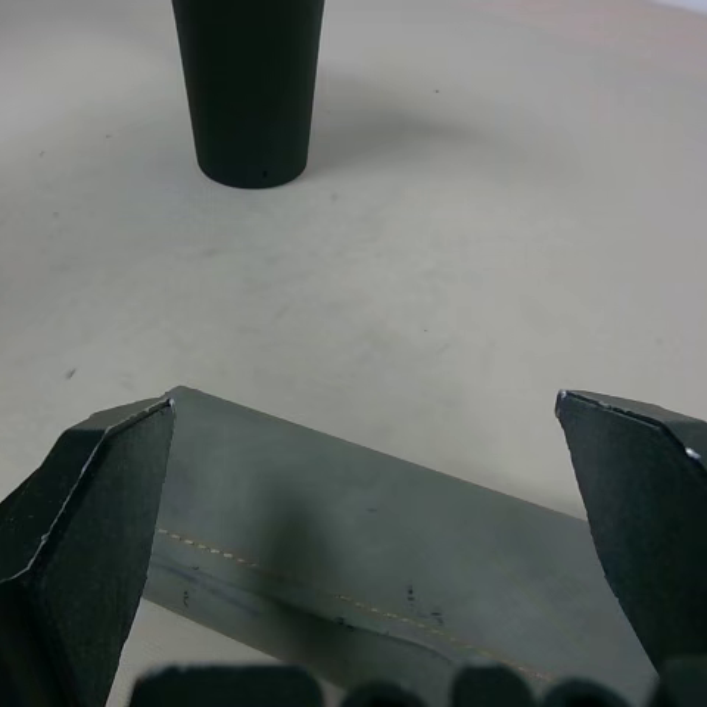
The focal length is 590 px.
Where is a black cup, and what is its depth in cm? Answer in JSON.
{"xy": [249, 50], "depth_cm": 24.1}
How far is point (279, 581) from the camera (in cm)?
12.7
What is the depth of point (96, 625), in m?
0.071
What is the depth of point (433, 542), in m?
0.136
